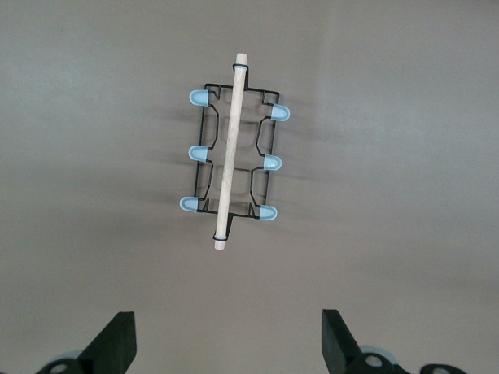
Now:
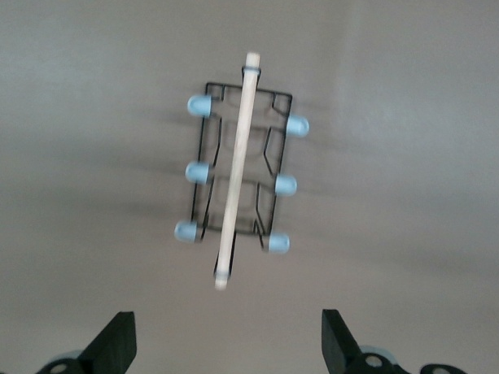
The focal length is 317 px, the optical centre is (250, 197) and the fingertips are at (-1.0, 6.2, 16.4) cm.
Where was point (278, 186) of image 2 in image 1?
[266, 163]
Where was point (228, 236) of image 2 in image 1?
[224, 205]
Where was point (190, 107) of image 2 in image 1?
[191, 100]
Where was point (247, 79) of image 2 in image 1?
[237, 74]
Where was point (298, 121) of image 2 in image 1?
[281, 109]
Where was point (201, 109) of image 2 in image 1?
[200, 101]
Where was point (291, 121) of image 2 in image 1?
[275, 109]
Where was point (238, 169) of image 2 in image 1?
[231, 148]
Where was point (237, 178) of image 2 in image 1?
[231, 155]
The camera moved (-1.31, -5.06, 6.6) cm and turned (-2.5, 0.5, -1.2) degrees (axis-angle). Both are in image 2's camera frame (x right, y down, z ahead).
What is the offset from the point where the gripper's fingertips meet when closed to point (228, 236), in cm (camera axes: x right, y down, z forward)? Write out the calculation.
Same point in image 1: (224, 205)
Lens distortion: small
Without the rotation = (224, 205) rotated by (2.5, -0.5, 1.2) degrees = (221, 191)
Parallax in y = 191 - 236 = -45 px
Pixels from centre = 191 - 197 = -6 px
Depth = (focal length * move down - pixels from centre * move ahead) / parallax = (317 * (-5.06) - (-6) * 6.6) / (-45) = (-1604.02 - (-39.6)) / (-45) = -1564.42 / (-45) = 34.8 cm
Right of the camera = (x - centre x) * depth / focal length = (228 - 250) * 34.8 / 317 = -2.4 cm
Down from the camera = (y - centre y) * depth / focal length = (236 - 197) * 34.8 / 317 = 4.3 cm
From the fingertips = (right, down, depth) - fingertips = (-2.4, 4.3, 34.8) - (-1.0, 6.2, 16.4) = (-1.4, -1.9, 18.4) cm
Is that point where the fingertips would close? no
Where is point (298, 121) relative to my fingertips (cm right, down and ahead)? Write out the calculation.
Same point in image 1: (281, 109)
Lens distortion: small
Without the rotation = (281, 109) rotated by (2.5, -0.5, 1.2) degrees = (281, 95)
Parallax in y = 95 - 121 = -26 px
Pixels from centre = 95 - 197 = -102 px
Depth = (focal length * move down - pixels from centre * move ahead) / parallax = (317 * (-5.06) - (-102) * 6.6) / (-26) = (-1604.02 - (-673.2)) / (-26) = -930.82 / (-26) = 35.8 cm
Right of the camera = (x - centre x) * depth / focal length = (298 - 250) * 35.8 / 317 = 5.4 cm
Down from the camera = (y - centre y) * depth / focal length = (121 - 197) * 35.8 / 317 = -8.6 cm
From the fingertips = (right, down, depth) - fingertips = (5.4, -8.6, 35.8) - (-1.0, 6.2, 16.4) = (6.4, -14.8, 19.4) cm
Is that point where the fingertips would close? no
